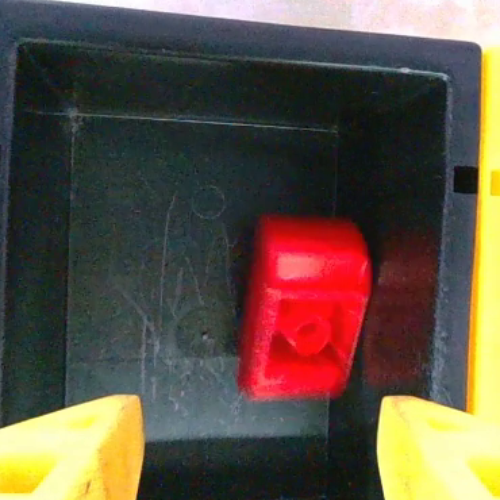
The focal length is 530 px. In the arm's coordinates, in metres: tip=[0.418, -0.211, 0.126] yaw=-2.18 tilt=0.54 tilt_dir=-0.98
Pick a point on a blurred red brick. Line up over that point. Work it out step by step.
Blurred red brick: pixel (304, 308)
Where the gripper would land: (200, 300)
Gap right in the picture: about 0.027 m
Gap up in the picture: about 0.004 m
Picture right, in the arm's axes = (cos(yaw), sin(yaw)) = (cos(-2.18), sin(-2.18)) = (-0.572, -0.820)
Picture up, in the arm's axes = (-sin(yaw), cos(yaw)) = (0.820, -0.572)
Move = gap right * picture right + gap up * picture up = 0.027 * (-0.572, -0.820) + 0.004 * (0.820, -0.572) = (-0.012, -0.024) m
New position = tip + move = (0.418, -0.211) + (-0.012, -0.024) = (0.406, -0.235) m
Distance to move = sqrt((-0.012)^2 + (-0.024)^2) = 0.027 m
Already lined up (within 0.02 m)? 0.027 >= 0.02, so no
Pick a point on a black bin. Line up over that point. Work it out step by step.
Black bin: pixel (227, 34)
Where the gripper would land: (200, 300)
Gap right in the picture: about -0.003 m
Gap up in the picture: about 0.072 m
Picture right, in the arm's axes = (cos(yaw), sin(yaw)) = (cos(-2.18), sin(-2.18)) = (-0.572, -0.820)
Picture up, in the arm's axes = (-sin(yaw), cos(yaw)) = (0.820, -0.572)
Move = gap right * picture right + gap up * picture up = -0.003 * (-0.572, -0.820) + 0.072 * (0.820, -0.572) = (0.061, -0.039) m
New position = tip + move = (0.418, -0.211) + (0.061, -0.039) = (0.479, -0.250) m
Distance to move = sqrt(0.061^2 + (-0.039)^2) = 0.072 m
Already lined up (within 0.02 m)? 0.072 >= 0.02, so no
